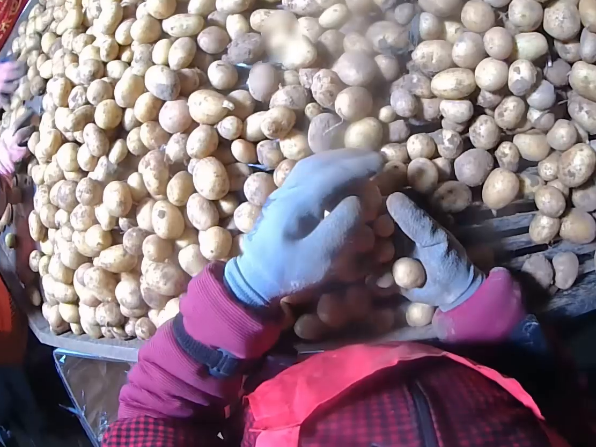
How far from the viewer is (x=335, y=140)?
0.384 m

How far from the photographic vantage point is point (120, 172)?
43.2 centimetres

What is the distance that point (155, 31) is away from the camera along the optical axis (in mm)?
405

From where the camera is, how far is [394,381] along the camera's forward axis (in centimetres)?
22.2

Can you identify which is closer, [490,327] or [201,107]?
[490,327]

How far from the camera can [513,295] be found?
0.271 meters

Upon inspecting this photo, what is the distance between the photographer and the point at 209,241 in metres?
0.388

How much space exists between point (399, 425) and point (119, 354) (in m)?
0.463

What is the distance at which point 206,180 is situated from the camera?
383 mm

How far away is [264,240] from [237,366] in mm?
125

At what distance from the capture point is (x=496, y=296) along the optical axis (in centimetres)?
27.0

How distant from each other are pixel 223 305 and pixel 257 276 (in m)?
0.037

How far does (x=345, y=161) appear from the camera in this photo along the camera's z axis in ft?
0.855

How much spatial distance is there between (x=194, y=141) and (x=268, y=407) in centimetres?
30.2

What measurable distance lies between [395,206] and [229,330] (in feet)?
0.577

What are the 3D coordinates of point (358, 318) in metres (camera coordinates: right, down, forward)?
(0.071, 0.117, 0.390)

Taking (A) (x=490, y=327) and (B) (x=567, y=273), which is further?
(B) (x=567, y=273)

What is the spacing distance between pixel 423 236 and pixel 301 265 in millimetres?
111

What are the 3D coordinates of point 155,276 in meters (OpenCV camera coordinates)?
(-0.183, 0.068, 0.391)

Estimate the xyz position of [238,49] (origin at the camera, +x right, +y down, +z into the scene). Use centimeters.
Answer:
(-8.9, -23.1, 39.9)
